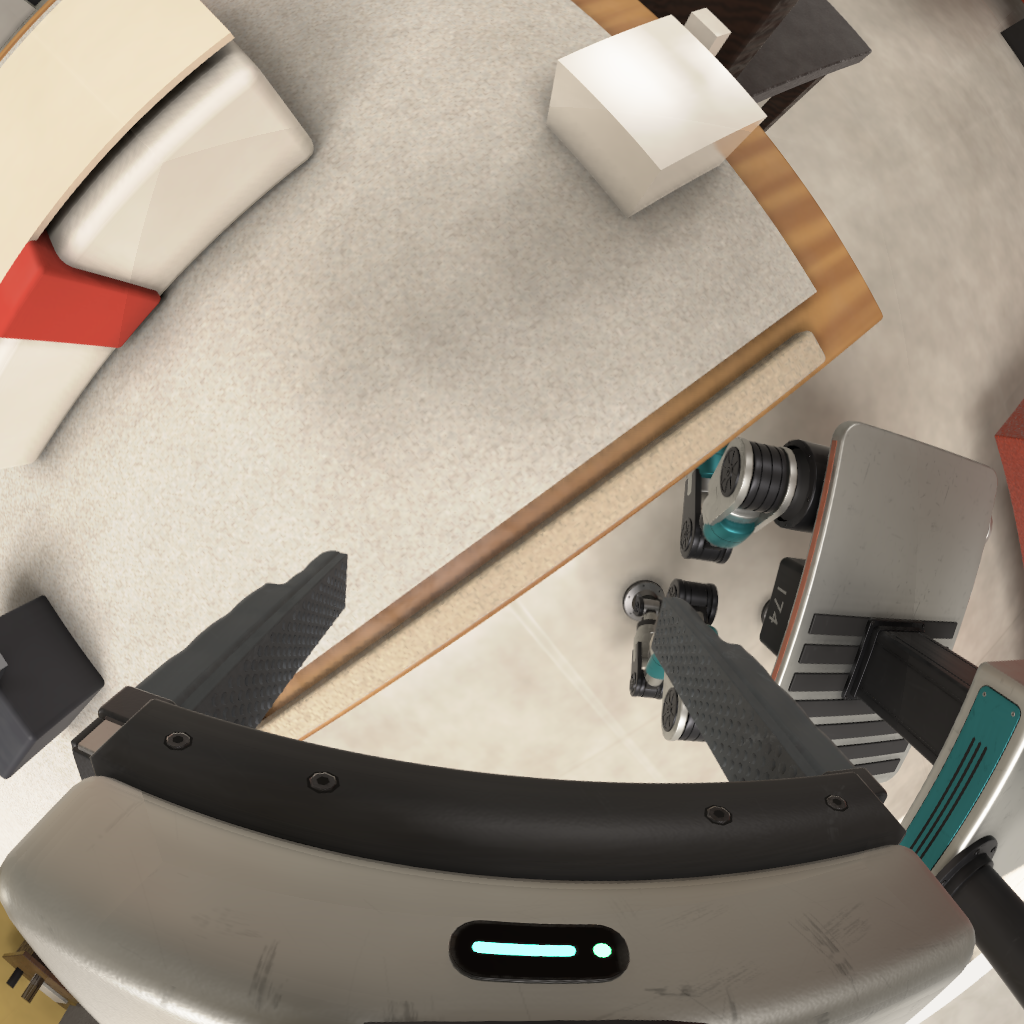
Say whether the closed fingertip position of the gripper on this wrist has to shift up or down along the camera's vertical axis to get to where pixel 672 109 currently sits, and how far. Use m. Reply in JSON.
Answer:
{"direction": "up", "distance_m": 0.286}

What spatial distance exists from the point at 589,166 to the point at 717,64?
0.411 ft

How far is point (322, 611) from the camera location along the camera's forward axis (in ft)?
0.557

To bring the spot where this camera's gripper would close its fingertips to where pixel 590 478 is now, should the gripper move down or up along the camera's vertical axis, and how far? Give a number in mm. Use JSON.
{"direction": "up", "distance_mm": 63}

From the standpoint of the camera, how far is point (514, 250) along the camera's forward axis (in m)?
0.341

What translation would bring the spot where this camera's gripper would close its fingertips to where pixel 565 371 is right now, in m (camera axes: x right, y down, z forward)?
(0.042, -0.138, 0.155)

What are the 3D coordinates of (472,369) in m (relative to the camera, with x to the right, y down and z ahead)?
(-0.028, -0.101, 0.358)

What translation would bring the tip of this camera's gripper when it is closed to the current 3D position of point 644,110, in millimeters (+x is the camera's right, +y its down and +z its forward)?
(84, -282, 37)

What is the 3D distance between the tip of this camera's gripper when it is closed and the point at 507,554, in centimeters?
17.5

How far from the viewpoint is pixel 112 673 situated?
0.402 m

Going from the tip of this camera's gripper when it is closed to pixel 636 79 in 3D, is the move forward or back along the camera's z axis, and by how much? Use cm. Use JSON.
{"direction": "forward", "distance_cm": 3.2}

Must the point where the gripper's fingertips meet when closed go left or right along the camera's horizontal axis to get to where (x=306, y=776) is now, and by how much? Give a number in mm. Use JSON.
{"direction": "left", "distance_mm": 26}

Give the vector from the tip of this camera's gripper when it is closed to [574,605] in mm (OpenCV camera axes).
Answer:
(147, 178, 967)

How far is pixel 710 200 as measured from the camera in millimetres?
334

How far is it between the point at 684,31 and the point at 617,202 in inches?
5.71

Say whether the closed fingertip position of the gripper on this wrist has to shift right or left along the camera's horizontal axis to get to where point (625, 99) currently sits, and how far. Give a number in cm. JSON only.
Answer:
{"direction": "right", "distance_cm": 7.3}

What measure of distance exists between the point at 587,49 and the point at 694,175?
129 millimetres

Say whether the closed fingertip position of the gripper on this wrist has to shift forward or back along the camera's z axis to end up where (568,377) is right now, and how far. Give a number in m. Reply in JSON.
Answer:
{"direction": "forward", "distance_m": 0.156}

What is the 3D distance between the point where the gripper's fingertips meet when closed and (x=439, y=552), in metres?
0.186

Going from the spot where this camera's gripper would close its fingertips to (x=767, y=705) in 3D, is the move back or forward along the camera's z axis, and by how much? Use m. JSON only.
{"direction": "back", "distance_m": 0.085}
